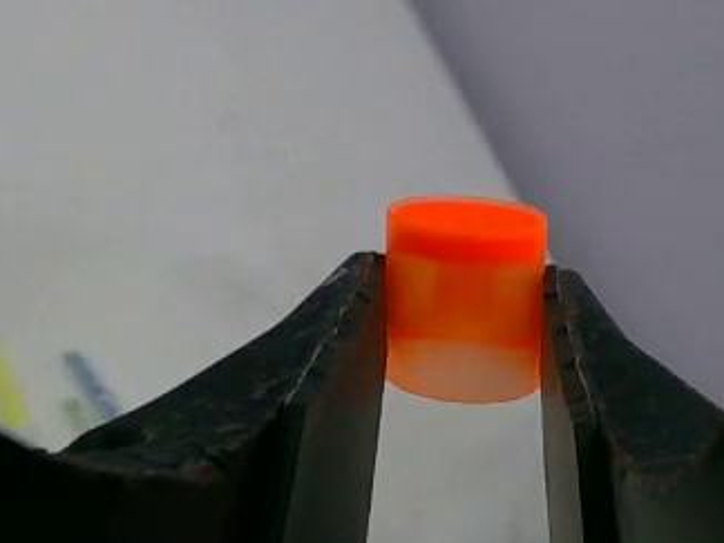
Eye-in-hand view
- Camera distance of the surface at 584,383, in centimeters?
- Roughly 9.3cm from the viewpoint.
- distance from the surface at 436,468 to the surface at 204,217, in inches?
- Just about 20.2in.
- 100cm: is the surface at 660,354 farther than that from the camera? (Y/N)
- N
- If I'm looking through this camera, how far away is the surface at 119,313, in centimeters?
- Somewhere near 47.7cm.
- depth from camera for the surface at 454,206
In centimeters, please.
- Depth: 14.3cm.
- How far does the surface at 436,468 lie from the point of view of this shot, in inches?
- The surface at 436,468 sits about 1.6in away.
